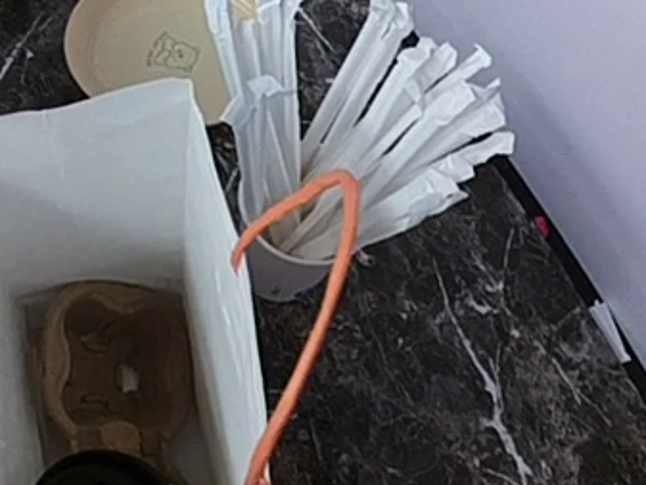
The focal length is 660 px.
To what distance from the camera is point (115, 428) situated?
385 millimetres

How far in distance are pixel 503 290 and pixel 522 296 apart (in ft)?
0.063

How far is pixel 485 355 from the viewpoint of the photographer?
0.522 metres

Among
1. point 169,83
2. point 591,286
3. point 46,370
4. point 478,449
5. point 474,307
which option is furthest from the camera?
point 591,286

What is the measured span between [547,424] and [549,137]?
0.257 metres

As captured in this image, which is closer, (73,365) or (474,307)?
(73,365)

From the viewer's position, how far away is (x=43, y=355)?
367mm

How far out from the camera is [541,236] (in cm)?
58.6

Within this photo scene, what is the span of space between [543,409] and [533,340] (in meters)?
0.060

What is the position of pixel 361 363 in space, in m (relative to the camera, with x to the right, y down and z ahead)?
(0.029, 0.092, 0.494)

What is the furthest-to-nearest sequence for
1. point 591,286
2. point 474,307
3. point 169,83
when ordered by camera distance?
point 591,286
point 474,307
point 169,83

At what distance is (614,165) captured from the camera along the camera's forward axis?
52.6 centimetres

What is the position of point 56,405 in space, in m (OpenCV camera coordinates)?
(-0.157, 0.096, 0.359)

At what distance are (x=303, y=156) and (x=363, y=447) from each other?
215 mm

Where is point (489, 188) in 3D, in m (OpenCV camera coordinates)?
(0.154, -0.049, 0.592)

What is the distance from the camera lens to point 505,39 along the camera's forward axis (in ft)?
1.880

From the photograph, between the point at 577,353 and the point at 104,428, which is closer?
the point at 104,428

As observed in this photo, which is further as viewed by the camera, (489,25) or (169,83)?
(489,25)

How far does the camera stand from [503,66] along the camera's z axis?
0.588 metres

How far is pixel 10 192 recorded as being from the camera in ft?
0.873

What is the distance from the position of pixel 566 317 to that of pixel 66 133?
46.2 centimetres

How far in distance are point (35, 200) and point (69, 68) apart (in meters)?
0.274

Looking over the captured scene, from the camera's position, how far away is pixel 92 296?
0.392m
